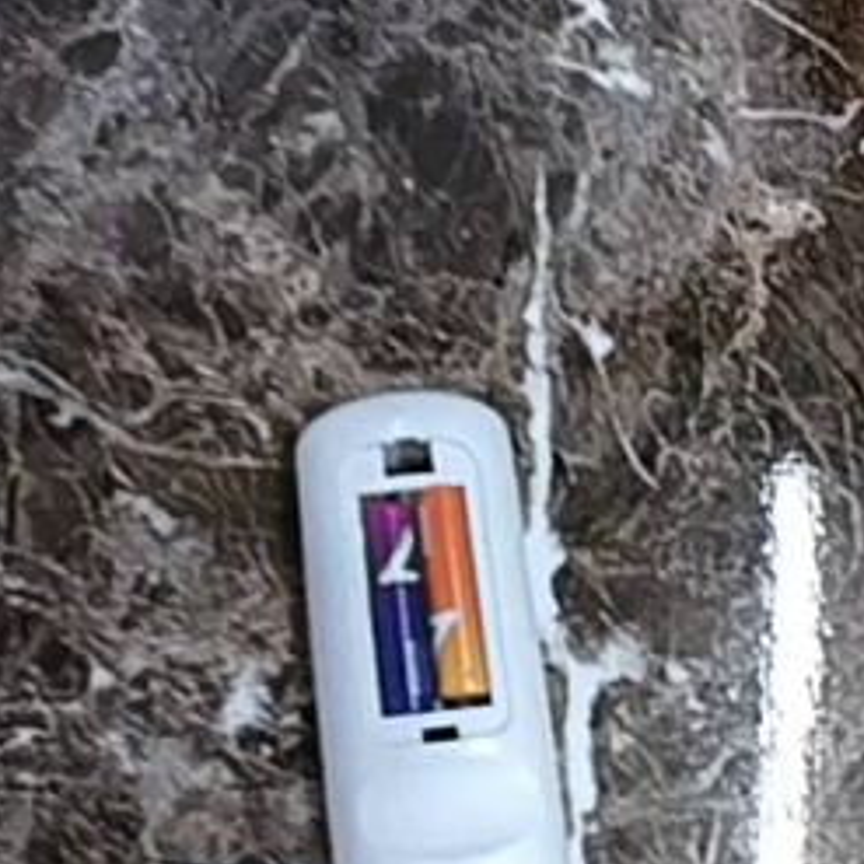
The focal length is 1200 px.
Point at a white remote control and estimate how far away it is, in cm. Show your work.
Location: (445, 792)
Edge pixels: (323, 757), (549, 730)
Span in the image = √((549 - 323)² + (757 - 730)²) = 228 px
Physical span ≈ 4.4 cm
Depth = focal length · physical span / span in the image = 1200 · 4.4 / 228 = 23.2 cm
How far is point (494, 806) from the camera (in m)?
0.216
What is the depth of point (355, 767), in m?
0.221
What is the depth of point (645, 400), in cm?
27.2
